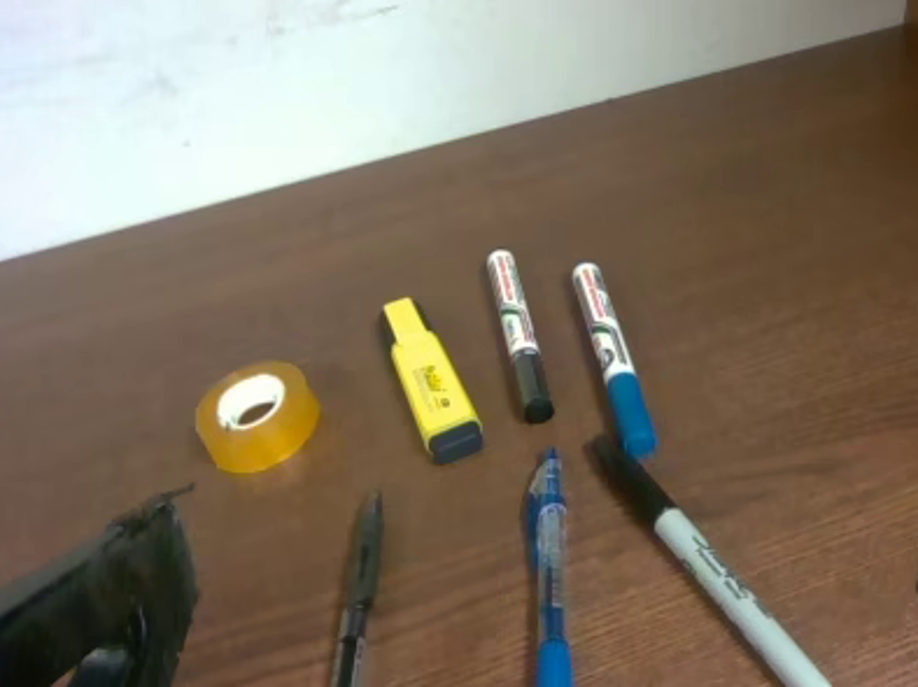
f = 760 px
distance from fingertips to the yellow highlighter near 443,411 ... 0.25 m
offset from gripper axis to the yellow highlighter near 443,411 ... 0.06 m left / 0.13 m down
